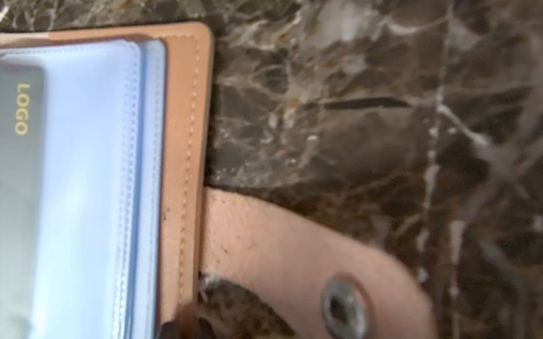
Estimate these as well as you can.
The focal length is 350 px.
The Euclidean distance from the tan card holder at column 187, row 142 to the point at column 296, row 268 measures 4 cm.
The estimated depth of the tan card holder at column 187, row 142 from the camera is 9 cm.
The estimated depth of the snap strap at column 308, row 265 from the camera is 9 cm.
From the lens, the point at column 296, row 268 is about 9 cm away.
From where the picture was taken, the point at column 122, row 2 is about 10 cm away.
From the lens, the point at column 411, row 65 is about 8 cm away.
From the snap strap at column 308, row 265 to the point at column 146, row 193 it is 4 cm.
